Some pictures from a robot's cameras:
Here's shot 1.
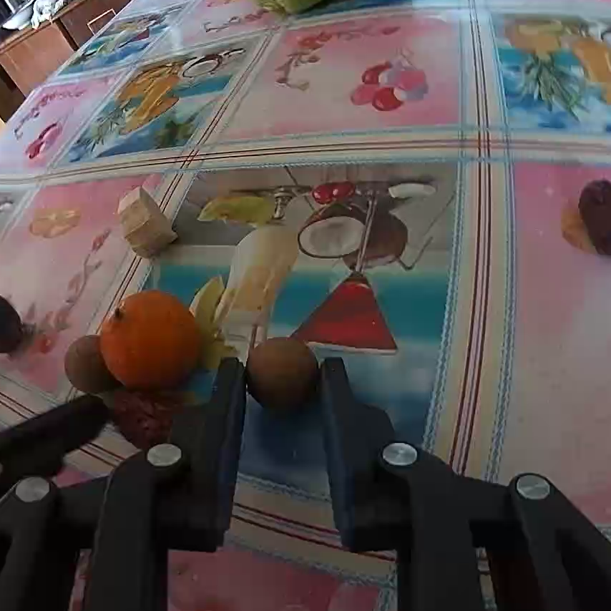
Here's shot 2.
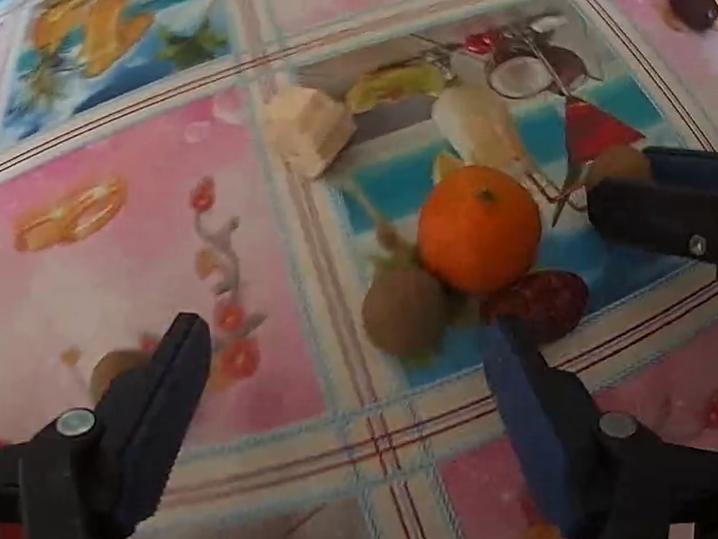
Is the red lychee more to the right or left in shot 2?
Right

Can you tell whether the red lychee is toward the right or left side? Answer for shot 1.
Left

